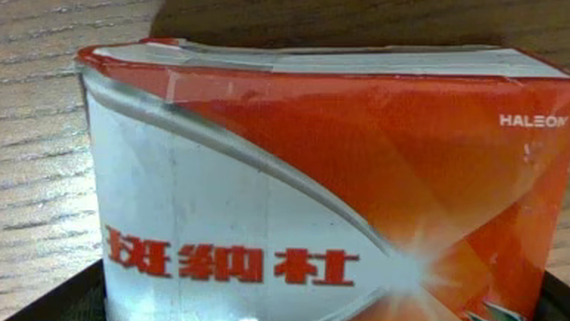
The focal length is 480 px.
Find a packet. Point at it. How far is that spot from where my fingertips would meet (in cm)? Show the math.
Where the fingertips would meet: pixel (315, 286), depth ≈ 9.5 cm
Packet: pixel (331, 181), depth ≈ 6.4 cm
Ahead = object depth - fingertip depth = 6.4 - 9.5 = -3.1 cm
Right of the fingertips ≈ 0.2 cm
Down from the fingertips ≈ -2.5 cm
Distance = √(ahead² + right² + down²) = √((-3.1)² + 0.2² + (-2.5)²) = 4.0 cm
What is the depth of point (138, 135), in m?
0.06
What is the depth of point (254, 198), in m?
0.06
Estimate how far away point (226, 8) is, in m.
0.09
